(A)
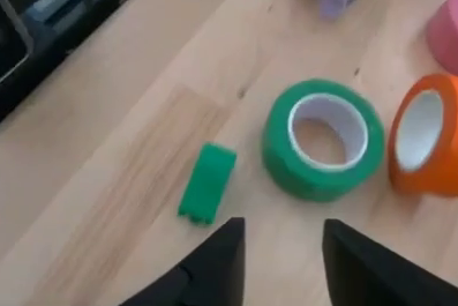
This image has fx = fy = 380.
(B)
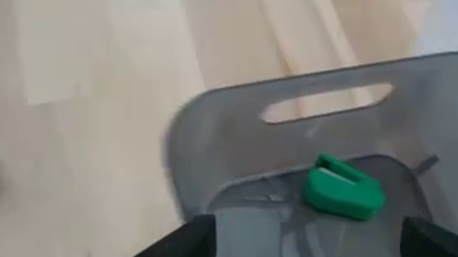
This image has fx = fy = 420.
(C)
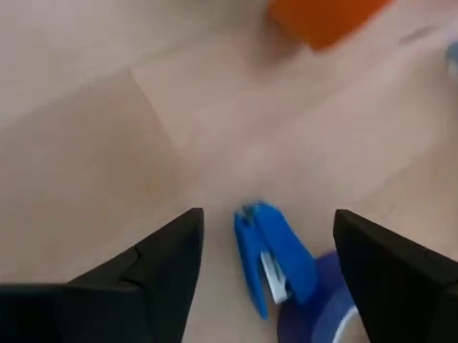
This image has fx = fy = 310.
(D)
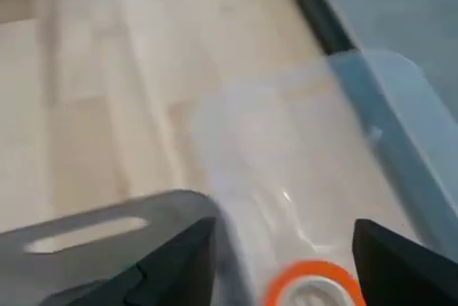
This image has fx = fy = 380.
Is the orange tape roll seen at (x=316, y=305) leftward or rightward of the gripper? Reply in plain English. My answer: right.
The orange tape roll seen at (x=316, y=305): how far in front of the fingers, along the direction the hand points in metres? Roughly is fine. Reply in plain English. That'd be 0.10 m.
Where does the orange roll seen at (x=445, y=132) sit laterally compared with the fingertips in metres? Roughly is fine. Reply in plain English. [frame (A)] Something like 0.07 m to the right.
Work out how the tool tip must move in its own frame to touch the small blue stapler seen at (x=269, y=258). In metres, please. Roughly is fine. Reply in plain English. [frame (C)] Head 0.00 m to the left, 0.01 m down and 0.00 m back.
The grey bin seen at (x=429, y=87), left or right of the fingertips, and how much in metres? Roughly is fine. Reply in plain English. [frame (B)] It comes to 0.06 m to the right.
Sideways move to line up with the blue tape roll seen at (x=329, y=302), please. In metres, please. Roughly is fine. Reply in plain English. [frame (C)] 0.02 m to the right or so.
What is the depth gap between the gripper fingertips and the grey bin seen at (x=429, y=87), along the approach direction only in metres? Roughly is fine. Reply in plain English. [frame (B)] I'd say 0.09 m.
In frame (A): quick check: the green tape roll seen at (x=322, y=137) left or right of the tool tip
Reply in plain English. Right, judging by the image.
